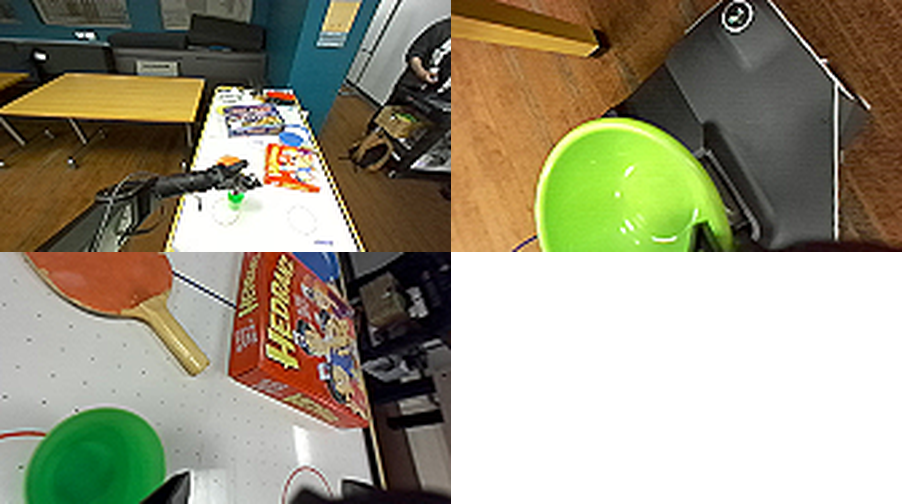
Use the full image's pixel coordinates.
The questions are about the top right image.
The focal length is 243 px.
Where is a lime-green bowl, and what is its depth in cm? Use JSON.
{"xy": [629, 189], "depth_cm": 16.4}
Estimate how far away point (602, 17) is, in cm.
92.2
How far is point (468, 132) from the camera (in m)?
1.669
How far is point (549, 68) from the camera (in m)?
1.129
